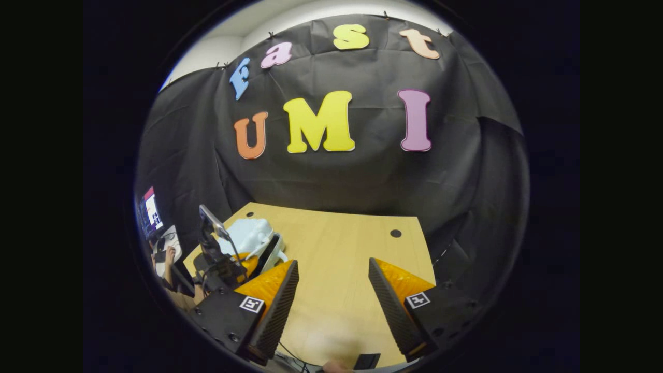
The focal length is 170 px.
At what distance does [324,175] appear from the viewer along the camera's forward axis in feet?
2.748

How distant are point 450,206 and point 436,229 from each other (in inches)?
7.20

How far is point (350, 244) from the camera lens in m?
0.689

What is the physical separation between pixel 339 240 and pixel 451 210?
0.661 m

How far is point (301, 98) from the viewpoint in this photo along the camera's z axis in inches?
26.40

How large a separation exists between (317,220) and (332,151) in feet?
1.292

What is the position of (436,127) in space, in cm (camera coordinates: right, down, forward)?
(49.9, -39.4, 60.3)

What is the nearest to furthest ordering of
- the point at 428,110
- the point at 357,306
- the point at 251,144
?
the point at 357,306
the point at 428,110
the point at 251,144

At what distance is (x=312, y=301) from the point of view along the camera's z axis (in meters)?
0.451

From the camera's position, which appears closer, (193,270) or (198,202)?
(193,270)

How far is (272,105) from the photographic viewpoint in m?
0.726

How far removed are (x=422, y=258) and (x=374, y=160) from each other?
0.524 metres

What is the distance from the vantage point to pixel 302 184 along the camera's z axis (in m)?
0.900

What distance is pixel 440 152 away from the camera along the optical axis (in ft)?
2.162

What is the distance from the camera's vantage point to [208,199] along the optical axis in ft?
3.228

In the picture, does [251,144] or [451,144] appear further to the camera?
[251,144]

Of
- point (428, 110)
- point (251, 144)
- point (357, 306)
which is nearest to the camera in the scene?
point (357, 306)

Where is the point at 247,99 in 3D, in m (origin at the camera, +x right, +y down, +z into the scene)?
(-0.463, -0.669, 0.726)

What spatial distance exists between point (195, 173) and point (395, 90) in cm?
129.0

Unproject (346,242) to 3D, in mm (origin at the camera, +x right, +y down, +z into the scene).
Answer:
(75, 193, 697)

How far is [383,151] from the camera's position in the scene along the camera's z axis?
0.705m

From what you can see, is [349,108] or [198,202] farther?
[198,202]

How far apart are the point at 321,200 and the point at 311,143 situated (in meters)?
0.342
